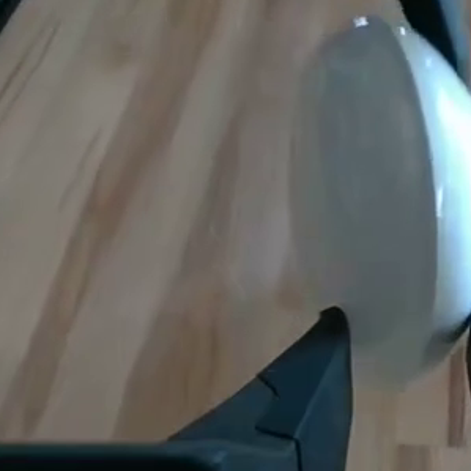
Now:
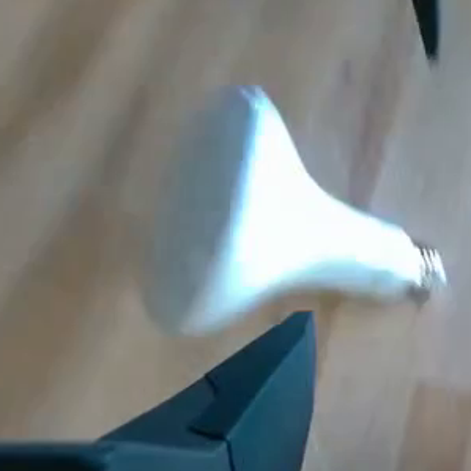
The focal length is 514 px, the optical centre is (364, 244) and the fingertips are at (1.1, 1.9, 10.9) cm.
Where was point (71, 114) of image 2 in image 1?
[166, 172]
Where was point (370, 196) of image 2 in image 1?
out of view
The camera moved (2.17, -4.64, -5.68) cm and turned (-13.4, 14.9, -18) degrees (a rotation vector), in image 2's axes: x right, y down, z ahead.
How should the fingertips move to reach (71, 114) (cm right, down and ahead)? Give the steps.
In image 1: (166, 172)
Lens distortion: small
With the camera's turn undone = (166, 172) rotated by (13.4, -14.9, 18) degrees = (30, -76)
Shift in y = -76 − 114 = -190 px
Pixels from centre = -76 − 244 = -320 px
Depth = (focal length × move down − pixels from centre × move ahead) ÷ shift = (514 × (-4.64) − (-320) × (-5.68)) ÷ (-190) = (-2384.96 − 1817.6) ÷ (-190) = -4202.56 ÷ (-190) = 22.1 cm
Right of the camera ≈ -12.7 cm
Down from the camera ≈ -5.7 cm
From the fingertips = (right, down, depth) − fingertips = (-12.7, -5.7, 22.1) − (1.1, 1.9, 10.9) = (-13.8, -7.6, 11.2) cm
Would closing now pinch that exact spot? no
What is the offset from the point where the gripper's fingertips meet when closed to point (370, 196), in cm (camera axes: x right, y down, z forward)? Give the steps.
In image 1: out of view, so can't triangulate
Depth ≈ 24.5 cm
Right of the camera = (x − centre x) × depth ÷ focal length = (370 − 364) × 24.5 ÷ 514 = 0.3 cm
Down from the camera = (y − centre y) × depth ÷ focal length = (196 − 244) × 24.5 ÷ 514 = -2.3 cm
From the fingertips = (right, down, depth) − fingertips = (0.3, -2.3, 24.5) − (1.1, 1.9, 10.9) = (-0.8, -4.2, 13.6) cm
Would closing now pinch that exact spot? no
